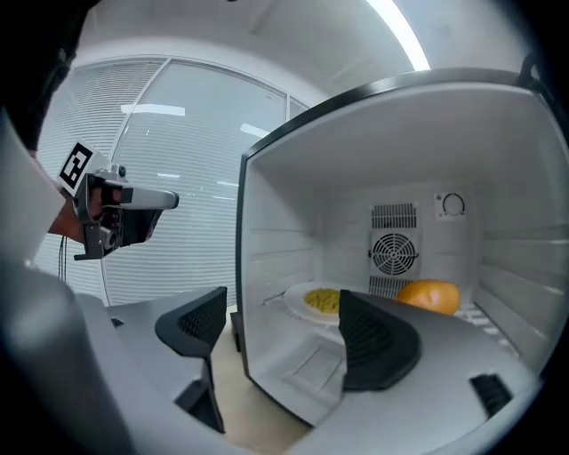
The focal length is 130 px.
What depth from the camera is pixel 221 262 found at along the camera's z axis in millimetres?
709

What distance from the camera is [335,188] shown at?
0.958 feet

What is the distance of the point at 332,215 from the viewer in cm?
31.8

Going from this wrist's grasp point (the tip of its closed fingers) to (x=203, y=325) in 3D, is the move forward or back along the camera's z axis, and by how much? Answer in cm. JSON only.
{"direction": "back", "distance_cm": 5.3}

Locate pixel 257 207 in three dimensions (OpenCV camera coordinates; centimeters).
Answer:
(-4.3, -2.8, 20.9)

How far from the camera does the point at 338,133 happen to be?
4.85 inches

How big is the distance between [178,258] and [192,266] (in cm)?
8.6

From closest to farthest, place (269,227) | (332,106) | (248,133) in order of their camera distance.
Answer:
(332,106), (269,227), (248,133)

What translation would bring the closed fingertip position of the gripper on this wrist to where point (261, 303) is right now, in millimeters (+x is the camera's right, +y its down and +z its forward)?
(-32, 82, 104)

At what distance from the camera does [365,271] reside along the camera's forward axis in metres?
0.257

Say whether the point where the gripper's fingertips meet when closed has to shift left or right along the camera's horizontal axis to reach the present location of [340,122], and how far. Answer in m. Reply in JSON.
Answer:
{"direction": "right", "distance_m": 0.062}

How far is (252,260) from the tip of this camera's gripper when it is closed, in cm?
10.5

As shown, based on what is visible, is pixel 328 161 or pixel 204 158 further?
pixel 204 158

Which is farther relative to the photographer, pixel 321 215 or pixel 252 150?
pixel 321 215

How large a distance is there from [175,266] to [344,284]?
0.769 m

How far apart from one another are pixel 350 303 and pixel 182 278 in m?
0.814

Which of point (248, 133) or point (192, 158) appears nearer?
point (192, 158)

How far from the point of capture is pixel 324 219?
333 mm

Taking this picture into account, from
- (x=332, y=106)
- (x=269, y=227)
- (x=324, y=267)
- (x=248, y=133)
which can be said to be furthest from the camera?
(x=248, y=133)

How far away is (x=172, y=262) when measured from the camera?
1.853 ft

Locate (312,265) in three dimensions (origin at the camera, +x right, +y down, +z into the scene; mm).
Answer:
(68, 98, 317)

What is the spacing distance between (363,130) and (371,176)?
11.9 centimetres

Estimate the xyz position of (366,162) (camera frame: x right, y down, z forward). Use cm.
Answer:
(11.6, -8.9, 16.3)

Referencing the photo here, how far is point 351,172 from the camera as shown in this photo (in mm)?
202

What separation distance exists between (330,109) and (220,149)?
825mm

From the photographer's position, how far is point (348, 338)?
0.065m

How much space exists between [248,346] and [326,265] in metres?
0.245
